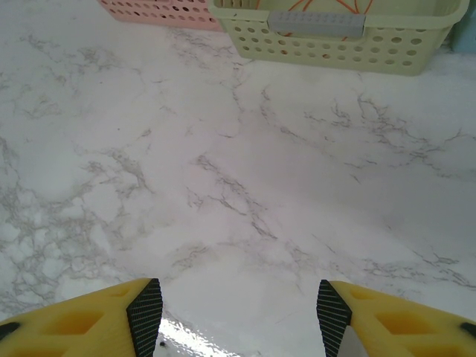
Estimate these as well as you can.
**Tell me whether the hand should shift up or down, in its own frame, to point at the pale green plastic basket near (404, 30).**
Up.

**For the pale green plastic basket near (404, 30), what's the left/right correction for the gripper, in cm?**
Right 12.8 cm.

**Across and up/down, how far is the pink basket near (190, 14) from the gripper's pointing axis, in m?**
Left 0.059 m, then up 0.099 m.

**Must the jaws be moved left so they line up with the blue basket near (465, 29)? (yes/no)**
No.

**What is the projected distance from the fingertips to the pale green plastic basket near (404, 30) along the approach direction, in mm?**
Around 188 mm.

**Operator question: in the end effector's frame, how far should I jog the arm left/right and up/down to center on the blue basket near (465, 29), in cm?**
Right 19.1 cm, then up 8.0 cm.

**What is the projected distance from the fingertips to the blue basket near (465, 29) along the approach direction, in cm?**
Around 21.3 cm.

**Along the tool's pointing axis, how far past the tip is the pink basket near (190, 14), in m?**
Around 0.326 m.

